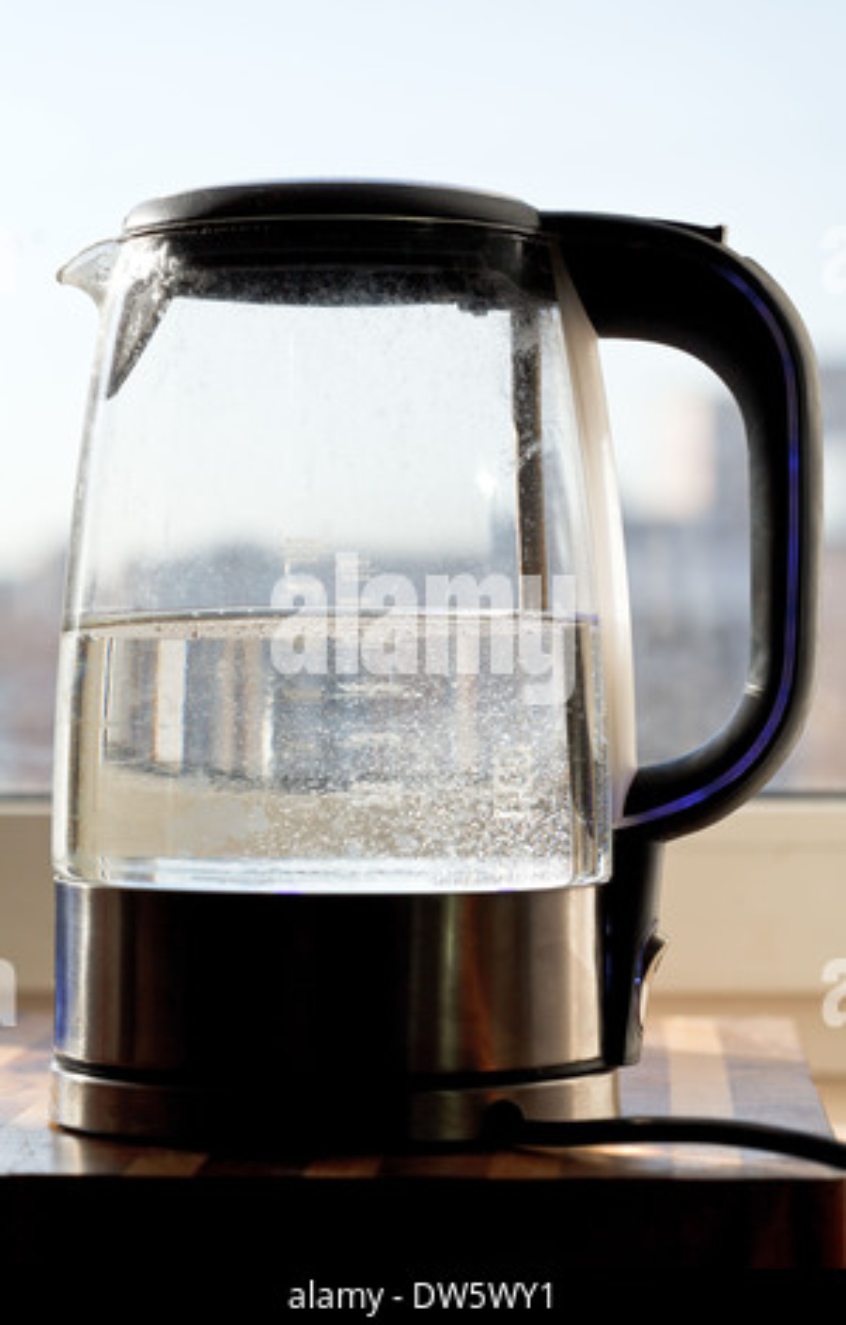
Find the distance between the stainless steel base at (322, 1013) and the camera. Use centimeters.
74.1 cm
Find the distance between the spot at (207, 263) and the camera. Use centimeters.
78.1 cm
Find the distance between the water inside kettle at (334, 754) and the camera. Use centimeters.
75.4 cm
Find the distance between the electric kettle at (382, 655) and the camera. Use centimeters.
75.8 cm
Find the distance between the kettle black lid at (331, 204) and the camera. Use centimeters.
76.1 cm
Find the distance between the spot at (483, 725) and the camera. Use centimeters.
75.9 cm
Is the kettle black handle at (782, 480) less than 30 cm out from the lens?
no
